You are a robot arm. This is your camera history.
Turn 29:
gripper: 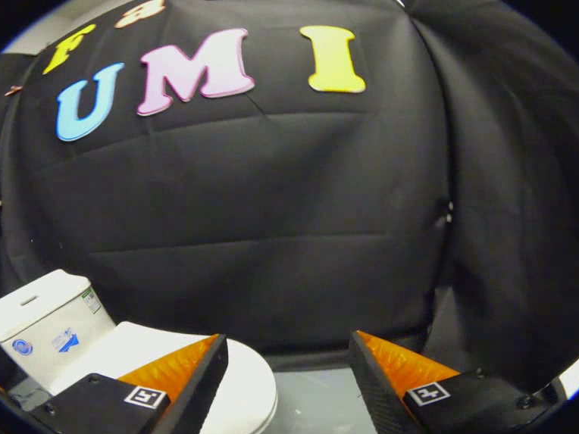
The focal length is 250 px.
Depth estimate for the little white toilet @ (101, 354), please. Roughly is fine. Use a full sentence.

The estimated depth of the little white toilet @ (101, 354) from the camera is 13 inches.

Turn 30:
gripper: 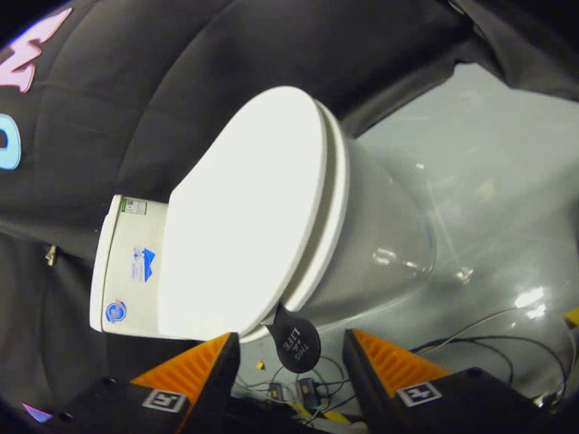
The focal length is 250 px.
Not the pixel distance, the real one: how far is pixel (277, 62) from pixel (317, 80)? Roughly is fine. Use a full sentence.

A straight line from pixel (277, 62) to pixel (317, 80) would be 5 inches long.

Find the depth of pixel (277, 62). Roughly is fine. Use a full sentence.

Measured from the camera, pixel (277, 62) is 19 inches away.

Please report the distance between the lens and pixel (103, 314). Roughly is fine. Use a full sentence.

Along the camera's viewing axis, pixel (103, 314) is 13 inches out.

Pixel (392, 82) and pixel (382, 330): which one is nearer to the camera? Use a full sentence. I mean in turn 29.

Comparing pixel (392, 82) with pixel (382, 330), the nearer to the camera is pixel (392, 82).

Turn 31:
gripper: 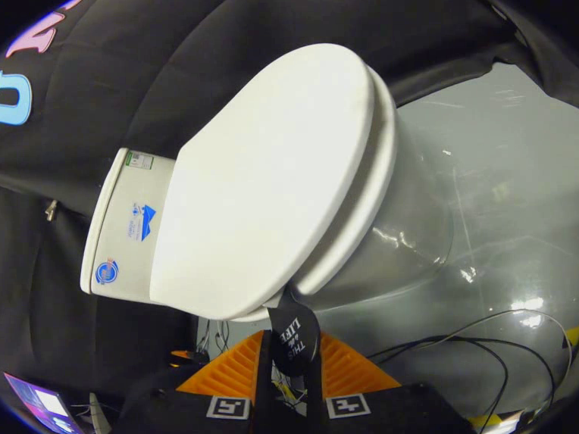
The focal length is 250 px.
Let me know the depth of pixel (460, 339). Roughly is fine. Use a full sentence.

Pixel (460, 339) lies at roughly 12 inches from the camera.

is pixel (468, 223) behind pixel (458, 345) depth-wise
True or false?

true

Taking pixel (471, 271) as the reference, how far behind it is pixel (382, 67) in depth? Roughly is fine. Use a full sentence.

The depth of pixel (382, 67) exceeds that of pixel (471, 271) by 5 inches.

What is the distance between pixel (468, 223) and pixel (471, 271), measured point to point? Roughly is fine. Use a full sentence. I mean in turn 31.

The actual distance between pixel (468, 223) and pixel (471, 271) is close to 4 inches.

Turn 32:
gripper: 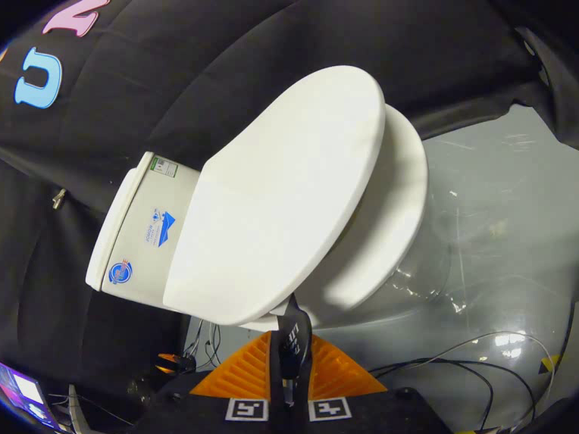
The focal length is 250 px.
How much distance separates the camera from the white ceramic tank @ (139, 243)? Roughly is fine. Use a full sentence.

The depth of the white ceramic tank @ (139, 243) is 17 inches.

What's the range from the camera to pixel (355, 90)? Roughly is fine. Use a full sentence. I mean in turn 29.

The distance between the camera and pixel (355, 90) comes out to 24 inches.

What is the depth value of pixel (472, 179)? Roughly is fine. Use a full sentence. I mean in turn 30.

Pixel (472, 179) sits 15 inches from the camera.

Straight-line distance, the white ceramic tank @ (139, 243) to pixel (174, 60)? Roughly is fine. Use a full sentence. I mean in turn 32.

As the crow flies, the white ceramic tank @ (139, 243) to pixel (174, 60) is 20 inches.

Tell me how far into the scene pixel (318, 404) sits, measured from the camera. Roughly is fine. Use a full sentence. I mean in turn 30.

From where the picture was taken, pixel (318, 404) is about 18 inches away.

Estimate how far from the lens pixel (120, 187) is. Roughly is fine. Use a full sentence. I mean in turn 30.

The camera sees pixel (120, 187) at a depth of 29 inches.

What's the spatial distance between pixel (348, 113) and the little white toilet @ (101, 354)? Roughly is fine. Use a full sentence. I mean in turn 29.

From pixel (348, 113) to the little white toilet @ (101, 354) it is 37 inches.

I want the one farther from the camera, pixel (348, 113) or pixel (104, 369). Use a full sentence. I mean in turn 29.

Of pixel (348, 113) and pixel (104, 369), the one with the larger depth is pixel (348, 113).

